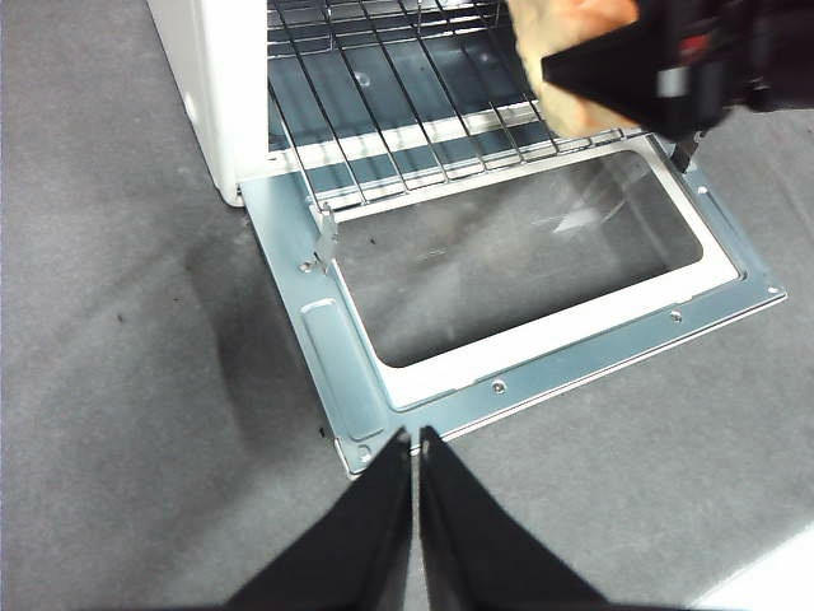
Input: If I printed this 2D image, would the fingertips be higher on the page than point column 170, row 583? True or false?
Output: True.
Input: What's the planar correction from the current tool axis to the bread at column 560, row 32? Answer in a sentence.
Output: The alignment correction needed for the bread at column 560, row 32 in the gripper's own frame is 2.6 inches right and 3.8 inches up.
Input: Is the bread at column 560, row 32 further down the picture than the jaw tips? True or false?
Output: False.
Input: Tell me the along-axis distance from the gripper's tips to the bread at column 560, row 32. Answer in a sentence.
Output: Counting only the direction the gripper points, the bread at column 560, row 32 is ahead of the jaw tips by 7.1 inches.
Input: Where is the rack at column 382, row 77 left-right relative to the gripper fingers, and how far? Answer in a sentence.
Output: For the fingers to line up with the rack at column 382, row 77, the hand should shift 0.9 inches left.
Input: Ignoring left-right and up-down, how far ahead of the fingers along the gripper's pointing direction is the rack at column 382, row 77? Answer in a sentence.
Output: Along the gripper's pointing direction, the rack at column 382, row 77 lies ahead of the fingertips by 11.8 inches.
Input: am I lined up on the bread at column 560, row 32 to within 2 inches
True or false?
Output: False.
